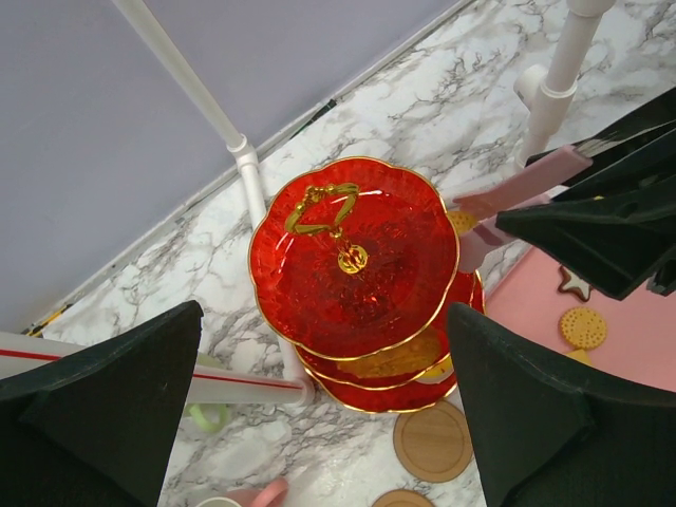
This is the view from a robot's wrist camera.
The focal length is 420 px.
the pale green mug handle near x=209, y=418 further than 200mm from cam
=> Yes.
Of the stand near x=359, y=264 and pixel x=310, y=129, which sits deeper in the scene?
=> Pixel x=310, y=129.
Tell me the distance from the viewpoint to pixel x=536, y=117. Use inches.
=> Approximately 16.9in.
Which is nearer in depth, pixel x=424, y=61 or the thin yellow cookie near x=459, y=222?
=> The thin yellow cookie near x=459, y=222.
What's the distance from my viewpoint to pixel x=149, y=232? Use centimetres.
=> Approximately 67.1cm.
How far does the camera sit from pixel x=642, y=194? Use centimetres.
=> Approximately 18.8cm.
